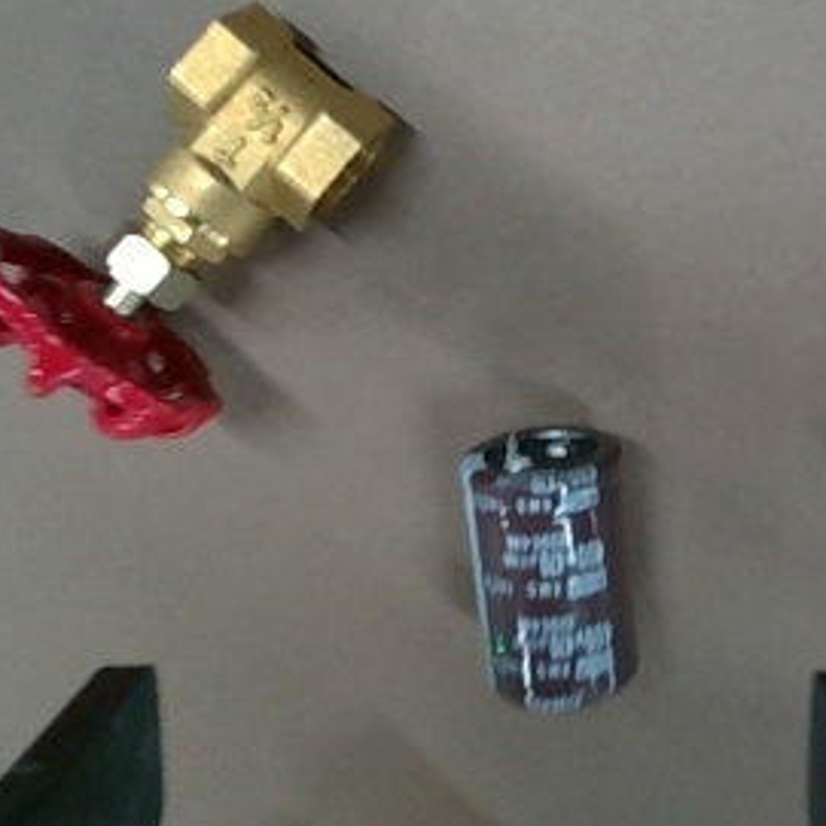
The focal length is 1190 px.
<question>If the red handle seen at (x=105, y=342) were stacked directly on top of the small printed electrolytic capacitor seen at (x=553, y=568), which way would the red handle seen at (x=105, y=342) have to shift sideways in the image: right or left?</question>
<answer>Right.</answer>
<question>If this photo were rotated 180 degrees, which would then sit nearer the top edge, the small printed electrolytic capacitor seen at (x=553, y=568) or the red handle seen at (x=105, y=342)?</question>
<answer>The small printed electrolytic capacitor.</answer>
<question>If a scanner read the photo column by column starting from the right, which would it reach first: the red handle seen at (x=105, y=342) or the small printed electrolytic capacitor seen at (x=553, y=568)?</question>
<answer>The small printed electrolytic capacitor.</answer>
<question>Compared with the red handle seen at (x=105, y=342), does the small printed electrolytic capacitor seen at (x=553, y=568) have more room between it and the photo's bottom edge?</question>
<answer>No.</answer>
